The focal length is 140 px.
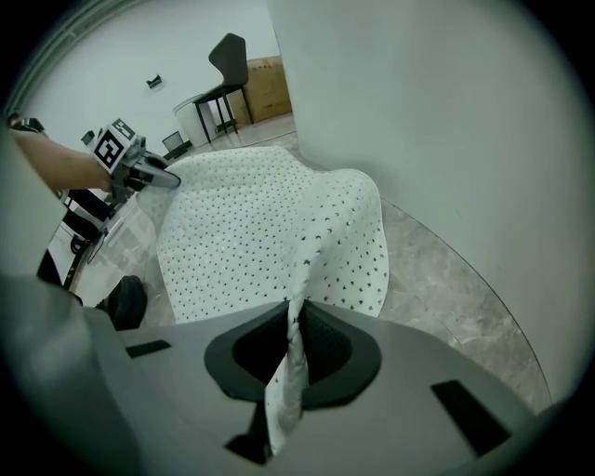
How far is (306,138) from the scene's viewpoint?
13.28 inches

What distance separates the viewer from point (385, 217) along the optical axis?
21.2 centimetres

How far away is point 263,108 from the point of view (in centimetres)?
113.4

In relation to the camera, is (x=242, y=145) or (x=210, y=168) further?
(x=242, y=145)

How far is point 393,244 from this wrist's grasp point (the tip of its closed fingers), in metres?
0.16

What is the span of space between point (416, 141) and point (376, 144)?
0.07m

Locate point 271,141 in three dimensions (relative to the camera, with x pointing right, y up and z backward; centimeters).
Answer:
(-13.1, 41.7, -57.5)

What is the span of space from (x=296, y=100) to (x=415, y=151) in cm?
30.3

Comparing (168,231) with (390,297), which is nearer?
(390,297)

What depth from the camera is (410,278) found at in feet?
0.48

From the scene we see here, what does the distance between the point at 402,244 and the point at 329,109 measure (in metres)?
0.27

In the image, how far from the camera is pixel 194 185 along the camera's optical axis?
0.24 meters

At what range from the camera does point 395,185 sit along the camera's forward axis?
0.20 metres

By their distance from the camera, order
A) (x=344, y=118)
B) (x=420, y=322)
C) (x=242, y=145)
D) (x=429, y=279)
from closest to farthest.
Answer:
(x=420, y=322) → (x=429, y=279) → (x=344, y=118) → (x=242, y=145)

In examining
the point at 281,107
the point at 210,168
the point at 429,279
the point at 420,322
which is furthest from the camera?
the point at 281,107

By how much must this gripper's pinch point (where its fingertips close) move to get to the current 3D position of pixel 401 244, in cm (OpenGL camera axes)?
(15.2, 3.7, -7.1)

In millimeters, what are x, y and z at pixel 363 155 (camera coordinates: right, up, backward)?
(114, 139, -224)

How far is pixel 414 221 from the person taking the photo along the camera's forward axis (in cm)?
19.9

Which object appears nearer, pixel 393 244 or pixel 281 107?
pixel 393 244

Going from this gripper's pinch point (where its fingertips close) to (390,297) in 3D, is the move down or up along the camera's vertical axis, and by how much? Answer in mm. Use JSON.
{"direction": "down", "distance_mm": 22}

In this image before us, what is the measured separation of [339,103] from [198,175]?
0.30 meters

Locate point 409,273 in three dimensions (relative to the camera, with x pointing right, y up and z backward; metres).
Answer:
(0.140, -0.052, -0.151)

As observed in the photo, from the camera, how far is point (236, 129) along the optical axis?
3.232ft

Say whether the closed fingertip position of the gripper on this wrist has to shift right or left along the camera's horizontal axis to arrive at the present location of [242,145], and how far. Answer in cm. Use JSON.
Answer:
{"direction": "left", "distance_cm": 29.6}

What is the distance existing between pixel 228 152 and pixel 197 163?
67mm

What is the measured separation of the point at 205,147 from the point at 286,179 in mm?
1213

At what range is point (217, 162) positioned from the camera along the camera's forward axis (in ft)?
0.80
